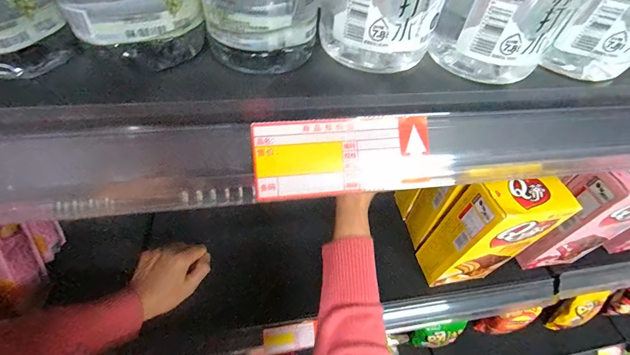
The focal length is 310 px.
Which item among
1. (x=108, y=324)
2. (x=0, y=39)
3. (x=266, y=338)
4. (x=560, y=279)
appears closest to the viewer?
(x=0, y=39)

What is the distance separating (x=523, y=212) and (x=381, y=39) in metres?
0.288

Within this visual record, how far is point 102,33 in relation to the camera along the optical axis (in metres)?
0.143

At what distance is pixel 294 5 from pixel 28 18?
0.124 metres

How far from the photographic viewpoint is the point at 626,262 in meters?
0.561

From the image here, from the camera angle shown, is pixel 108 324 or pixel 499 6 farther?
pixel 108 324

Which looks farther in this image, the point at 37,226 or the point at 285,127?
the point at 37,226

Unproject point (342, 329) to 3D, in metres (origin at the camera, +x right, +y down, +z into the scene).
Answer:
(0.027, 0.150, 0.305)

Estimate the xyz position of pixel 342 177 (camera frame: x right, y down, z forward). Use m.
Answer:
(0.014, 0.000, 0.160)

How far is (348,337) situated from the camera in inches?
11.75

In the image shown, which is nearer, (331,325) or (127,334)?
(331,325)

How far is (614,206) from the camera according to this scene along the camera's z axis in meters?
0.395

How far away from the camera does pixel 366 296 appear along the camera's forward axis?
31.8 centimetres

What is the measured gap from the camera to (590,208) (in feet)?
1.357

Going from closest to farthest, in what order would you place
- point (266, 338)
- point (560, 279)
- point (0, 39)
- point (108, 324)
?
1. point (0, 39)
2. point (108, 324)
3. point (266, 338)
4. point (560, 279)

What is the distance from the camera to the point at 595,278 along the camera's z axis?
537 millimetres

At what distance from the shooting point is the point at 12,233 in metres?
0.383

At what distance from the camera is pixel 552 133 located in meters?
0.178

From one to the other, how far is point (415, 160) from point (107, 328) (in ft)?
1.438

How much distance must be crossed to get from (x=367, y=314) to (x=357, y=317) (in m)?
0.011

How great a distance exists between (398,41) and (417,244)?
0.432m

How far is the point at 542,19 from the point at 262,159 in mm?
157

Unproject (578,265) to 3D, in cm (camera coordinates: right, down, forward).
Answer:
(46.1, 15.4, 54.1)
